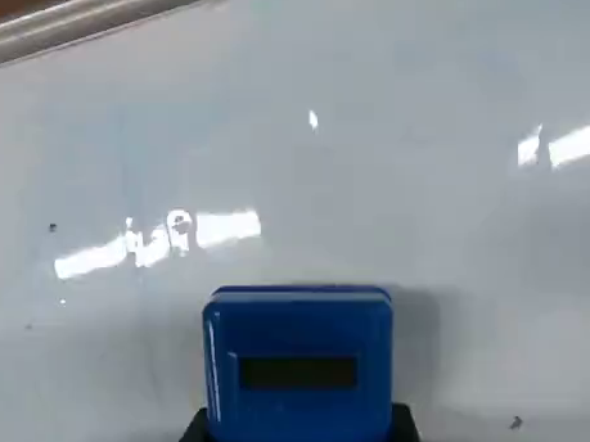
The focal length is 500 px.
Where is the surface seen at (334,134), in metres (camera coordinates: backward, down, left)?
(-0.164, -0.028, -0.013)

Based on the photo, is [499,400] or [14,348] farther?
[14,348]

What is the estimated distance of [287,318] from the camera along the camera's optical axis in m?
0.125

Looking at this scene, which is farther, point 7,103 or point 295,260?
point 7,103

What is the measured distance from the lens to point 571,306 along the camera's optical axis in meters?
0.140

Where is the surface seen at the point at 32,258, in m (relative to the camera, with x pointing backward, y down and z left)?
(-0.197, 0.015, 0.100)

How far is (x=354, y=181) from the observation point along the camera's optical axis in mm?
161

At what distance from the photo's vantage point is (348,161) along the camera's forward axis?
16.2cm

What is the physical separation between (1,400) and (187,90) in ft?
0.462

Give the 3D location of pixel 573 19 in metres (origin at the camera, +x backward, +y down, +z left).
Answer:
(-0.143, -0.059, -0.082)

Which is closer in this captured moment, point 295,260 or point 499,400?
point 499,400

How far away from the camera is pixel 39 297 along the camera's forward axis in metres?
0.196

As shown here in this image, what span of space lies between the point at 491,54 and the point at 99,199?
144 millimetres

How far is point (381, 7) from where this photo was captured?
16.1cm

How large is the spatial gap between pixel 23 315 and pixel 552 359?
0.622 ft

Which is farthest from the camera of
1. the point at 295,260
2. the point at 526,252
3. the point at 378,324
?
the point at 295,260

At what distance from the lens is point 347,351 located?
0.124 metres

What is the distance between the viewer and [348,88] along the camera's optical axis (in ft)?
0.534

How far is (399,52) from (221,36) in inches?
2.44

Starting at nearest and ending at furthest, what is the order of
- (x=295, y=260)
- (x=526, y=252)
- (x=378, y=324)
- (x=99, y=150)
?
(x=378, y=324), (x=526, y=252), (x=295, y=260), (x=99, y=150)

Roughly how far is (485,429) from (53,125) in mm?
187

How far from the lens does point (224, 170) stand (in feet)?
0.574

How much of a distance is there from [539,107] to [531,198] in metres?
0.027
